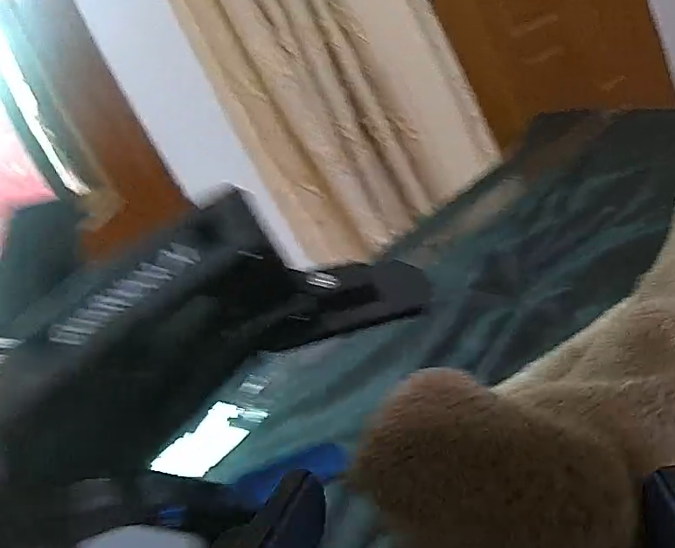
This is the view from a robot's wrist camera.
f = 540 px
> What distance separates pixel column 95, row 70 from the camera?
Approximately 87.5 cm.
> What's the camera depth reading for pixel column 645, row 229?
Approximately 32.9 cm.
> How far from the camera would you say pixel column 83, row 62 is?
Approximately 86.5 cm.
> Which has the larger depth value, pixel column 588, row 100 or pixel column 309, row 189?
Pixel column 588, row 100.
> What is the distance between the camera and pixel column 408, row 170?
Approximately 94.3 cm.
